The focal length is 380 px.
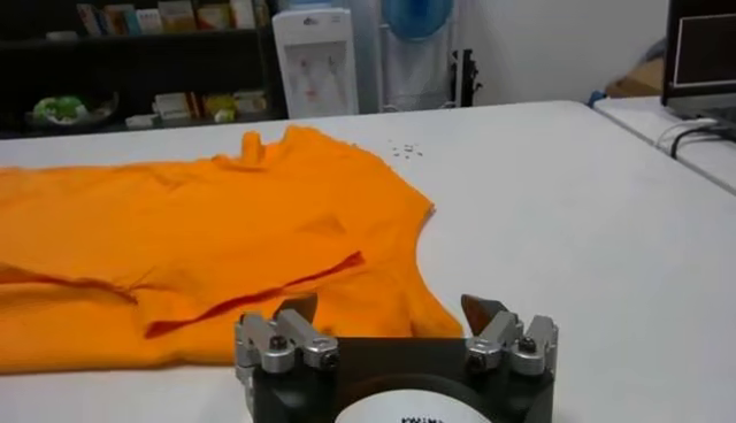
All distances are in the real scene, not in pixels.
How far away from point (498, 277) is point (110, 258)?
32.2 cm

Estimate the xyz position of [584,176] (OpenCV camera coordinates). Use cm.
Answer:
(22.3, -4.2, 39.3)

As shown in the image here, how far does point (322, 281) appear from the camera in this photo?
277 millimetres

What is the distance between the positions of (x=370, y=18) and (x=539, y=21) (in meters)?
0.80

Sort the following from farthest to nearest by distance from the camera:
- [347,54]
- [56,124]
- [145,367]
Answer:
[56,124]
[347,54]
[145,367]

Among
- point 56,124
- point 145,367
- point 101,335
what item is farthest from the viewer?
point 56,124

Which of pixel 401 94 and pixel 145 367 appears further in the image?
pixel 401 94

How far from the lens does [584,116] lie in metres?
0.53

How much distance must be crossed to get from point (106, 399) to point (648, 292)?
13.63 inches

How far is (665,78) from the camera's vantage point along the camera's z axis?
51.5 cm

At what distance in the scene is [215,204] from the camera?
0.39m

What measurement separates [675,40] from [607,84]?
170.0 cm

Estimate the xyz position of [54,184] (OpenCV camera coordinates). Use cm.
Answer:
(-38.1, -3.9, 45.0)

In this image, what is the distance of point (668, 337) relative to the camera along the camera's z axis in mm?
225

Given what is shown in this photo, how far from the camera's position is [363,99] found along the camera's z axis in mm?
1933

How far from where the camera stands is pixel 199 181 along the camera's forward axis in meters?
0.43

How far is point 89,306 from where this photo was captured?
0.903 feet

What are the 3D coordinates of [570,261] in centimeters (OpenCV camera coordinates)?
(15.3, 3.4, 28.8)

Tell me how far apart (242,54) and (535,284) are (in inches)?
74.36

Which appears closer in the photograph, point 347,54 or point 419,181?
point 419,181

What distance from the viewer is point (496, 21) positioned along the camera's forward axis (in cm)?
177.3

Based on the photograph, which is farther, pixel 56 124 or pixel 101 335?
pixel 56 124

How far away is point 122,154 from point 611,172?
621 mm
